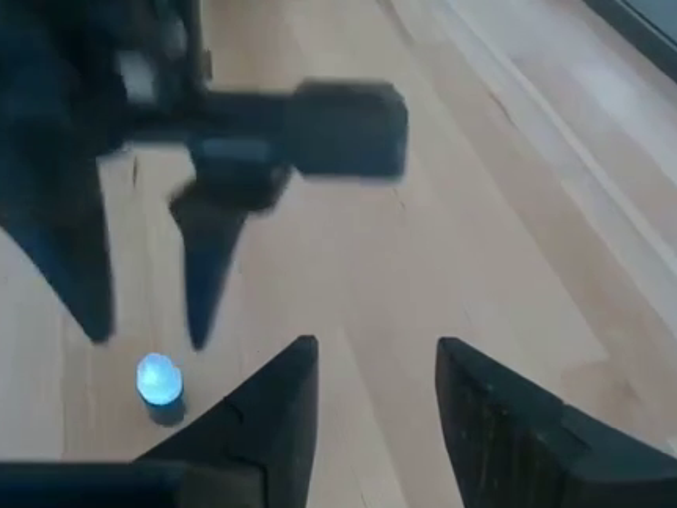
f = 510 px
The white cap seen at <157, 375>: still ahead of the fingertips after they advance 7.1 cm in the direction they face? Yes.
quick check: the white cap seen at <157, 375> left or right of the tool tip left
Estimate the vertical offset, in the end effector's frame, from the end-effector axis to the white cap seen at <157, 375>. Down by 6.0 cm.
